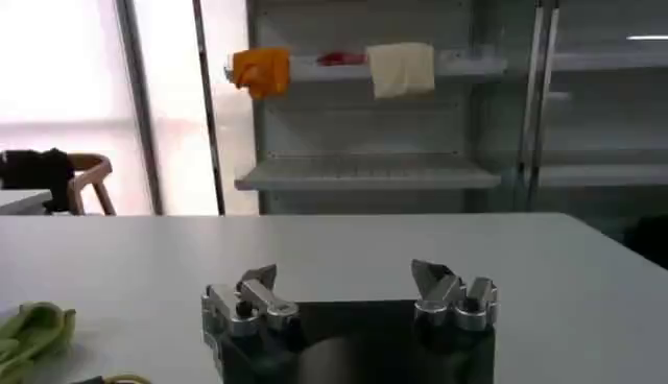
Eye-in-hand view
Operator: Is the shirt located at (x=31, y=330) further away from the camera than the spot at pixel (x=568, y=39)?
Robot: No
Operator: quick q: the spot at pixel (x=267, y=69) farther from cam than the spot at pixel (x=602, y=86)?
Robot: No
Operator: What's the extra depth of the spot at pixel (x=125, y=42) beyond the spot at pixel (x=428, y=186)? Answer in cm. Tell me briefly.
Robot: Something like 55.4 centimeters.
